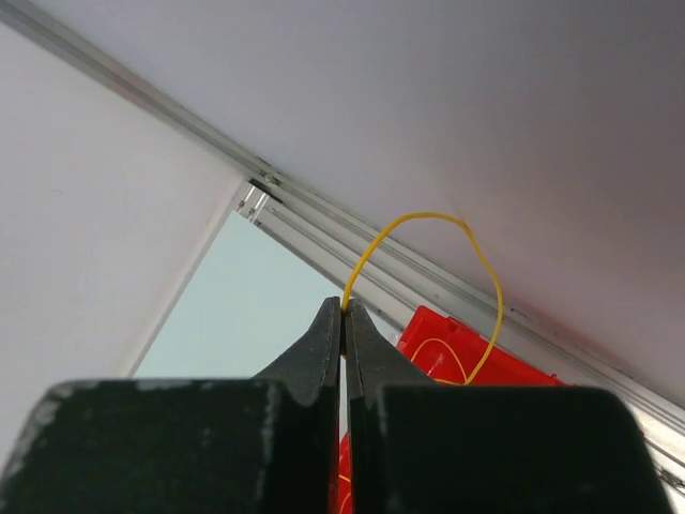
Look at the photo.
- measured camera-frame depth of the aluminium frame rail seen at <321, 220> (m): 0.59
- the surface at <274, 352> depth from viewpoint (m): 0.53
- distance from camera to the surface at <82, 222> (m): 0.53
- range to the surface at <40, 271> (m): 0.53
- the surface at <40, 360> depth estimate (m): 0.57
